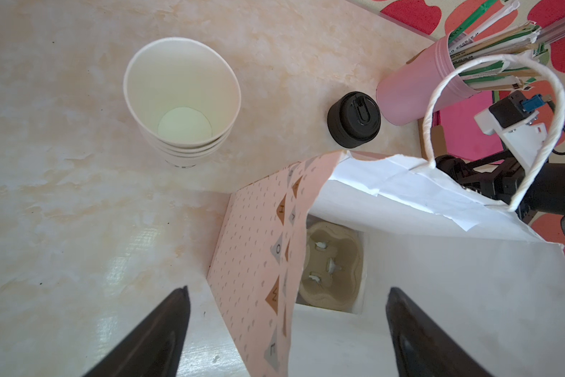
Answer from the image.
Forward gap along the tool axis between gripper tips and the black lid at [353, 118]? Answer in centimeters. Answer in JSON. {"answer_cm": 32.2}
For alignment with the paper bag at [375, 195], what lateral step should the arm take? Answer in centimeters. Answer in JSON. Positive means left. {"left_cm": -5.8}
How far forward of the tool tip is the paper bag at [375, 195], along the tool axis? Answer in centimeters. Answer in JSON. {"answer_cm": 7.2}
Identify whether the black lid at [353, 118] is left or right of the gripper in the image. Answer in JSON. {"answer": "right"}
